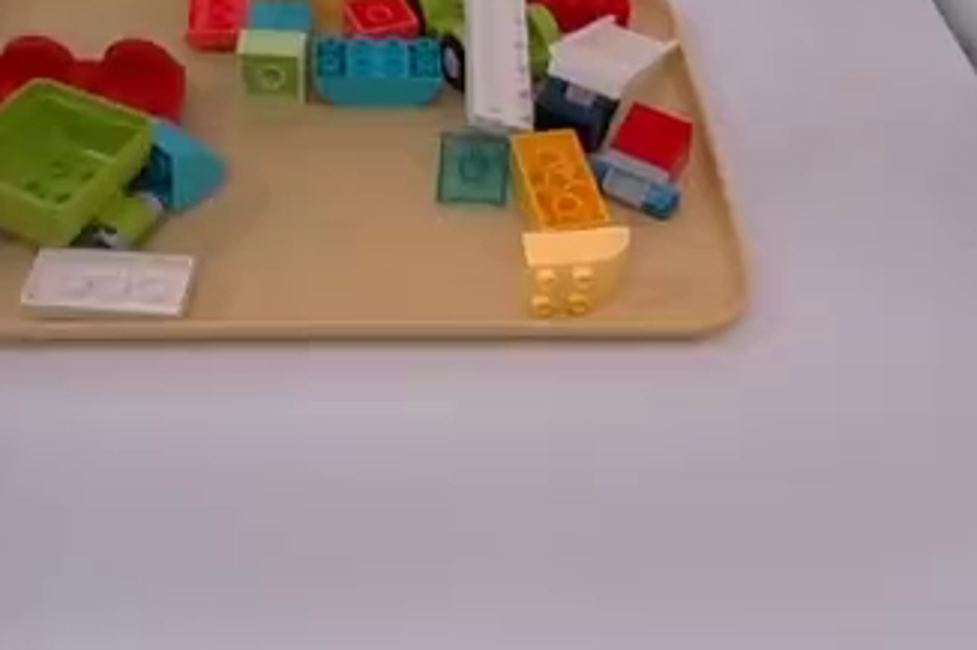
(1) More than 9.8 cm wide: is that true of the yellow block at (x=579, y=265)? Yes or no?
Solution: No
